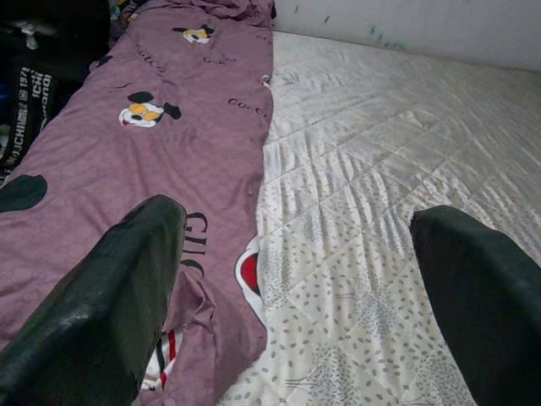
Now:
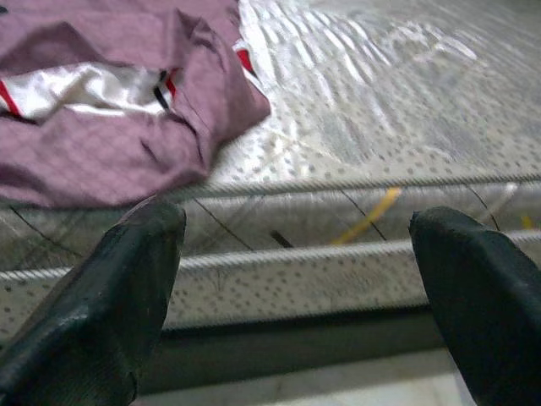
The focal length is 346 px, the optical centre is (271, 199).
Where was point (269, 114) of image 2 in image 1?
[264, 350]
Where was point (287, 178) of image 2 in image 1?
out of view
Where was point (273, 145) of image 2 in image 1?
[259, 403]
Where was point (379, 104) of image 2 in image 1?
[380, 330]
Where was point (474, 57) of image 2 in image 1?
hidden
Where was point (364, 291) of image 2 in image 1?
out of view
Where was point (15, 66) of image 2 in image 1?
hidden
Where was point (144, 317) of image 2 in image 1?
on the gripper
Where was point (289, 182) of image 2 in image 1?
out of view
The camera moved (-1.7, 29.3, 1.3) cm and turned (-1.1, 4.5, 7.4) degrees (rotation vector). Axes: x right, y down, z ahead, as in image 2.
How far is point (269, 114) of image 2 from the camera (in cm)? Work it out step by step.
In image 1: (264, 350)
Lens distortion: small
With the camera's turn undone = (264, 350) rotated by (1.1, -4.5, -7.4) degrees = (256, 344)
Parallax in y = 344 − 114 = 230 px
Pixels from centre = 344 − 199 = 145 px
Depth = (focal length × move down − pixels from centre × move ahead) / parallax = (346 × 29.3 − 145 × 1.3) / 230 = (10137.8 − 188.5) / 230 = 9949.3 / 230 = 43.3 cm
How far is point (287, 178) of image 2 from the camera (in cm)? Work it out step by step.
In image 1: out of view, so can't triangulate
Depth by eye ≈ 35.1 cm
